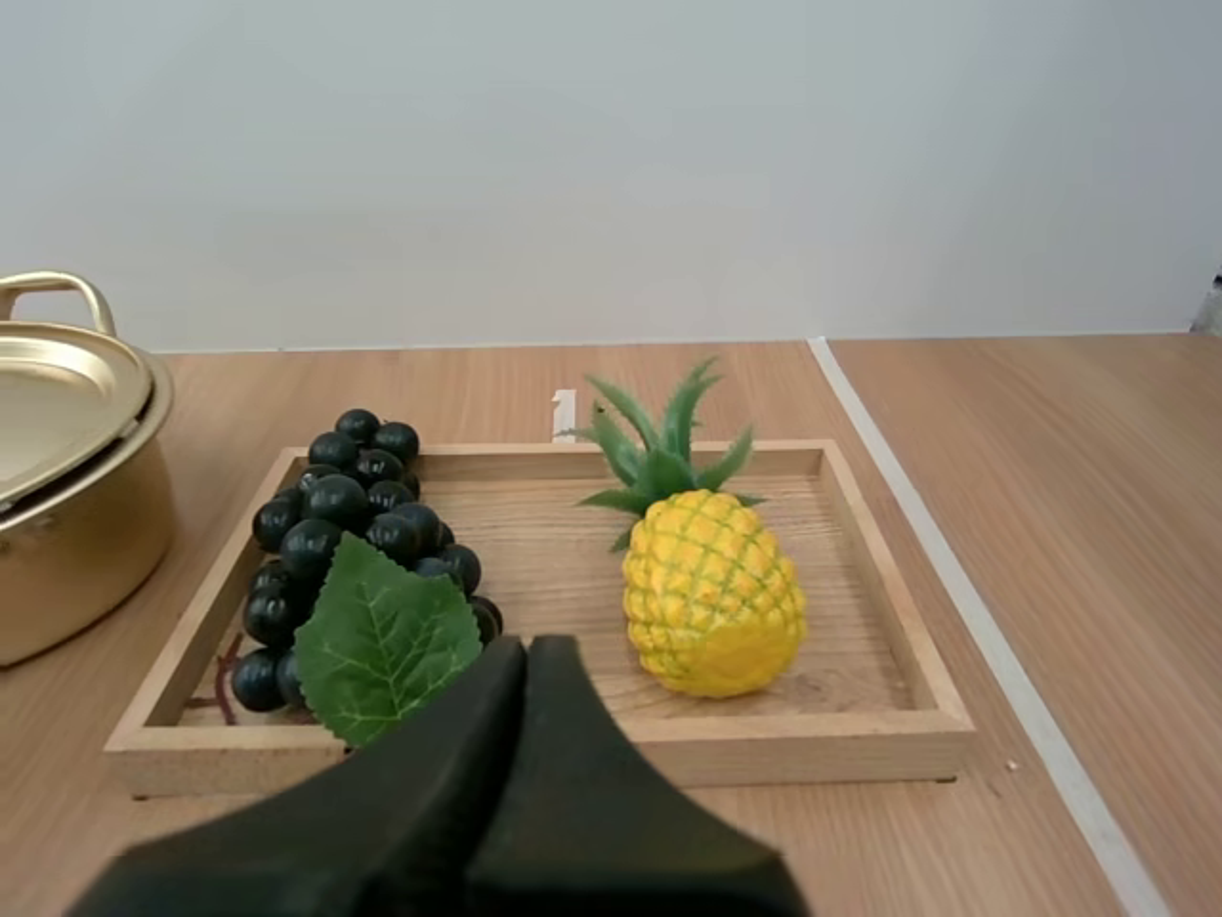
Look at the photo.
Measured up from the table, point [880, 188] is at 0.096 metres.
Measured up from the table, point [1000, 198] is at 0.090 metres.
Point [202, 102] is 0.148 metres above the table.
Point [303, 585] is 0.051 metres above the table.
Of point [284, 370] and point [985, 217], point [985, 217] is higher.
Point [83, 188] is 0.104 metres above the table.
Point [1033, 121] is 0.133 metres above the table.
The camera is 0.218 metres above the table.
